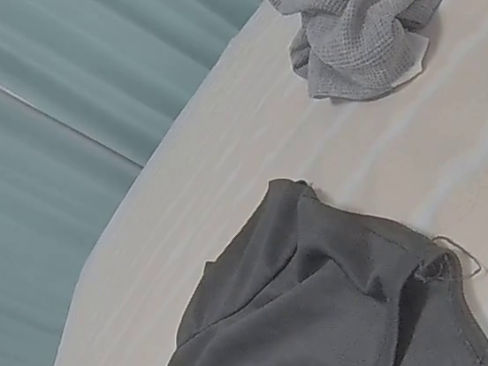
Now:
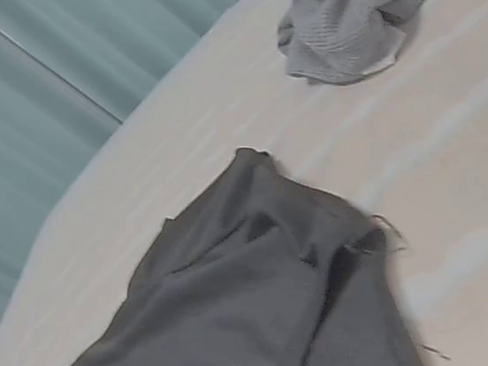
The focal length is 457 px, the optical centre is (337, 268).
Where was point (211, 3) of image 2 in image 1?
[213, 34]
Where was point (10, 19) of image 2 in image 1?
[17, 81]
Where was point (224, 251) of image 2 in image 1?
[277, 291]
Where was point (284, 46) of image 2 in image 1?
[301, 68]
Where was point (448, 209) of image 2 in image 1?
out of view
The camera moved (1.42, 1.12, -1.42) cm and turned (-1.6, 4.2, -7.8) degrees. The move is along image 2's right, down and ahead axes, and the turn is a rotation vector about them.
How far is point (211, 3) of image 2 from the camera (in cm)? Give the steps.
Match in image 1: (213, 34)
Lens distortion: too large to triangulate
Estimated depth ≈ 131.7 cm
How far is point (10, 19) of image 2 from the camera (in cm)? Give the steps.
Match in image 1: (17, 81)
Lens distortion: too large to triangulate
Estimated depth ≈ 118.9 cm
